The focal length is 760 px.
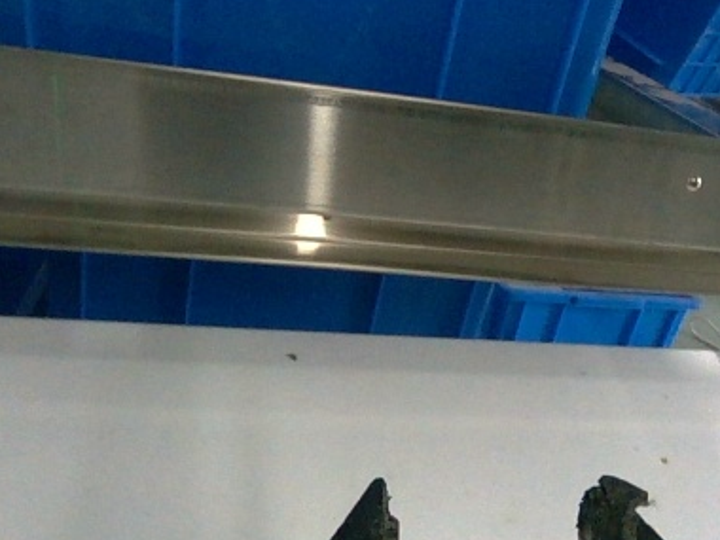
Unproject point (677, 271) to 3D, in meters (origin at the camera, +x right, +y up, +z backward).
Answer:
(0.204, -0.001, -0.475)

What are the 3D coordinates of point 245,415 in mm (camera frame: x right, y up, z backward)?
(-67, -85, -440)

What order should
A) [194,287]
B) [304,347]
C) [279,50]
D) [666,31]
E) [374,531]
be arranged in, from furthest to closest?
[194,287]
[666,31]
[304,347]
[279,50]
[374,531]

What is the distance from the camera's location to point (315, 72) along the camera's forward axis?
1.327ft

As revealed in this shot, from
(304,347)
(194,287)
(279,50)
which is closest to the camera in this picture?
(279,50)

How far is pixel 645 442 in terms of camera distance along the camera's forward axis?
0.483 m

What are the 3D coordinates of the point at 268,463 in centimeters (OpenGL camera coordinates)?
(-5.1, -10.7, -41.4)

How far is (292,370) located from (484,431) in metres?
0.126

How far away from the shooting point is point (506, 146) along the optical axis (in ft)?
1.327

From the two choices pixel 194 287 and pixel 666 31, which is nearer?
pixel 666 31

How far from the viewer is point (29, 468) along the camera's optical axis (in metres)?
0.391

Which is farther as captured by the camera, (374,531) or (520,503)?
(520,503)

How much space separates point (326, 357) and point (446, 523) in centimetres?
14.1

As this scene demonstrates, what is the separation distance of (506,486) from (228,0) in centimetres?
30.0

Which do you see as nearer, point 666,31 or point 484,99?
point 484,99

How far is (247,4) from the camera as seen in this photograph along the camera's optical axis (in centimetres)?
38.1

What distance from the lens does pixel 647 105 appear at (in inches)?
22.04

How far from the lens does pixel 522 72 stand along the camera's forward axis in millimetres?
417

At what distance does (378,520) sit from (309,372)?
0.397 metres

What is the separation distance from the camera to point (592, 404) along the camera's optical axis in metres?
0.504

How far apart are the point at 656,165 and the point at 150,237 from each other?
284mm

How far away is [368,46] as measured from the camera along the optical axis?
1.313 ft

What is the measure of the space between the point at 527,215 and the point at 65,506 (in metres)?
0.289
